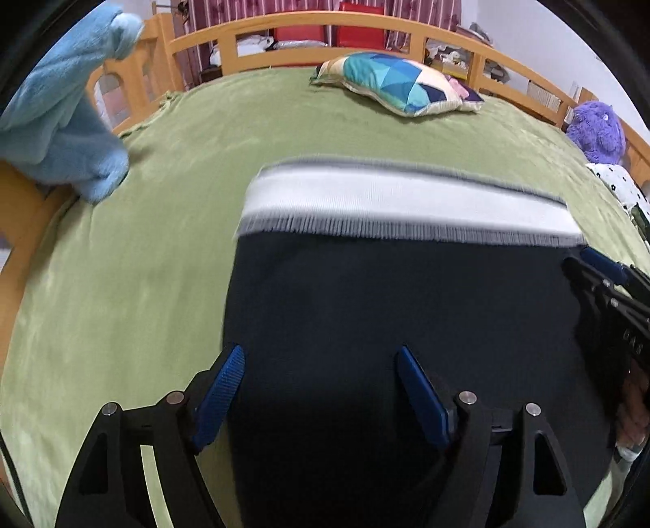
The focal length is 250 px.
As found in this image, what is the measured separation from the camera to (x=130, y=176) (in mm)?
299

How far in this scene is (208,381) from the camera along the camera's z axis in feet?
0.26

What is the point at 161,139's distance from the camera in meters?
0.38

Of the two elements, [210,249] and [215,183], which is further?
[215,183]

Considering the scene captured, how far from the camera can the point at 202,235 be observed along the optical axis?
0.21 m

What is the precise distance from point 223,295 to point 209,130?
36.9 cm

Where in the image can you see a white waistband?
[398, 205]

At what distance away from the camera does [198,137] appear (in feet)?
1.14

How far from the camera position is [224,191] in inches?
9.68

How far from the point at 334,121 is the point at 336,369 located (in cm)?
38.8

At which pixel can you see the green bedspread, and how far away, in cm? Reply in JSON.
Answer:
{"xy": [122, 260], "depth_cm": 19.8}

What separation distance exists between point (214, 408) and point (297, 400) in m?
0.04

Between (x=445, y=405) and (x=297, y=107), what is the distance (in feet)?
1.71

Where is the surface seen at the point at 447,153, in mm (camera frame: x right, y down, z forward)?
(186, -190, 300)

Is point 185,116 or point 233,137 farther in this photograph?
point 185,116

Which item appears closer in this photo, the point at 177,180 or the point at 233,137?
the point at 177,180

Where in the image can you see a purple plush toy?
[597,130]

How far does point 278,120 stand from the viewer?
36.5cm

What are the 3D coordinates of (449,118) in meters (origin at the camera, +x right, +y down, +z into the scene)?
(0.278, -0.353, 0.401)

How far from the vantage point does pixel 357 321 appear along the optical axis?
129mm
